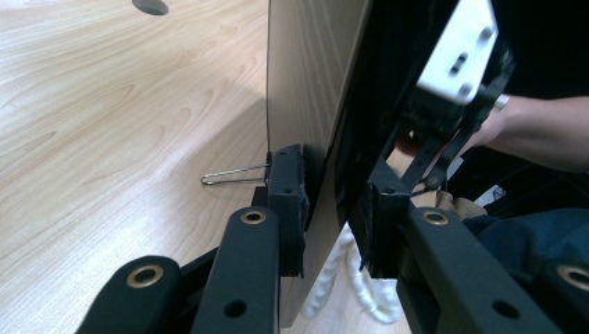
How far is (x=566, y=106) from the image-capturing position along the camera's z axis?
30.5cm

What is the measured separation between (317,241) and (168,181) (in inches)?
8.86

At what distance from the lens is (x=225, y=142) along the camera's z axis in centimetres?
35.0

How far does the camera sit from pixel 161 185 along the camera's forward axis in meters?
0.29

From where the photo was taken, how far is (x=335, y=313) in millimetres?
286

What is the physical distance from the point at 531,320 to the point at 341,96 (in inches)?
2.13

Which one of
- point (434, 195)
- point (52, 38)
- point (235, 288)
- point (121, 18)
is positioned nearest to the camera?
point (235, 288)

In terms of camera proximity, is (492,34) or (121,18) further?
(121,18)

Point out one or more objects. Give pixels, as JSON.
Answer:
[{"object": "thin wire clip", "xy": [231, 176]}]

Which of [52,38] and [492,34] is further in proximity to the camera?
[52,38]

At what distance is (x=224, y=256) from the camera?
62mm

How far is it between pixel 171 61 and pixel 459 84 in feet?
1.15

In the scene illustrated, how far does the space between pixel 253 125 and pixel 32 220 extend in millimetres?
233

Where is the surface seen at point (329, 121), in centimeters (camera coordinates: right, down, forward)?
(0.9, -1.2, 8.1)

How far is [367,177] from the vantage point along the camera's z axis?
0.08 m

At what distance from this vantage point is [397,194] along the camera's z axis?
79 millimetres

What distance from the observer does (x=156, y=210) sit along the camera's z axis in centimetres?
27.2

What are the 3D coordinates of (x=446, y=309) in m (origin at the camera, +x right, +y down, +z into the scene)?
(0.028, 0.026, 0.055)
